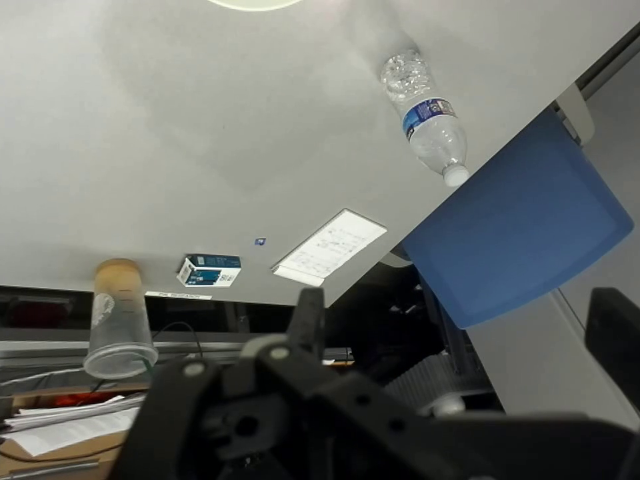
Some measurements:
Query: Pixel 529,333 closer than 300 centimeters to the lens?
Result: Yes
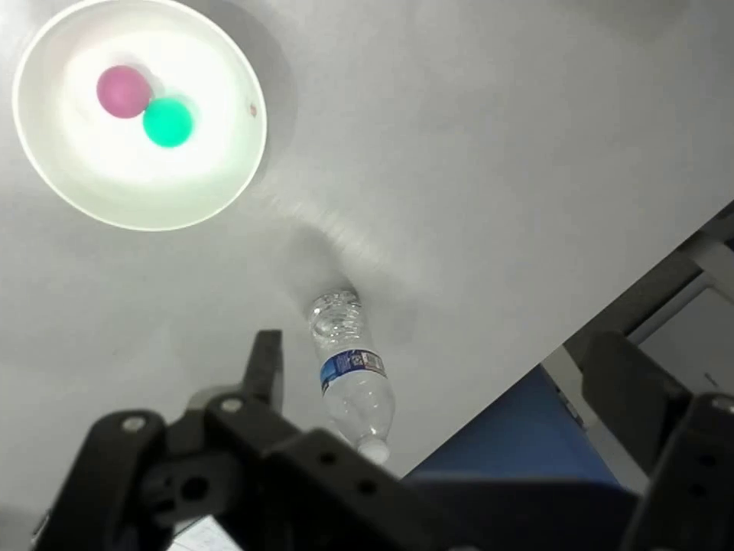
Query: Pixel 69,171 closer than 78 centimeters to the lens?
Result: Yes
